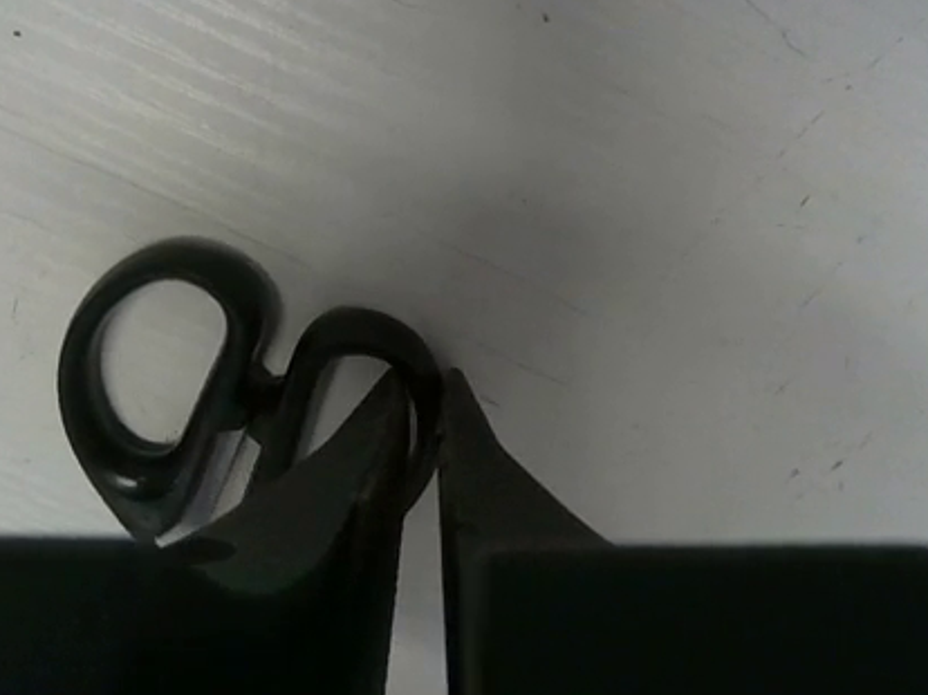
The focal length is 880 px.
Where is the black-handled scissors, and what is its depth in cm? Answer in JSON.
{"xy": [149, 480], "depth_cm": 15.3}
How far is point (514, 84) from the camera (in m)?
0.12
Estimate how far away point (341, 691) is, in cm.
7.6
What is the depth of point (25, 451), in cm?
16.1
